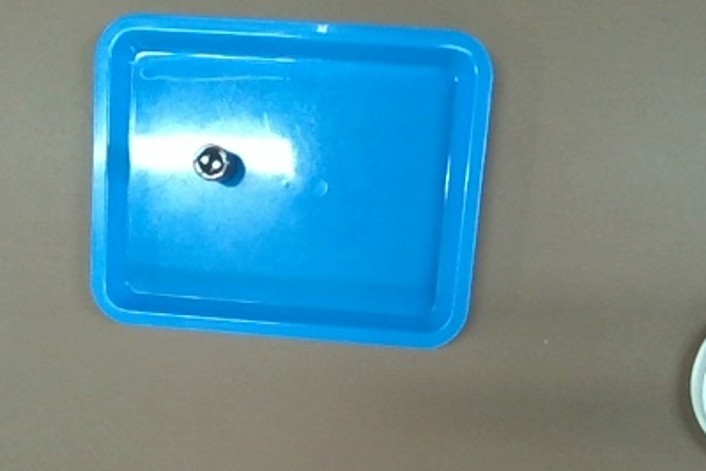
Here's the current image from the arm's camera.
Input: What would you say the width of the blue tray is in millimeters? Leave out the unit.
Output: 329
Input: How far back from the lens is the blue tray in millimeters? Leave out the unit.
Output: 612
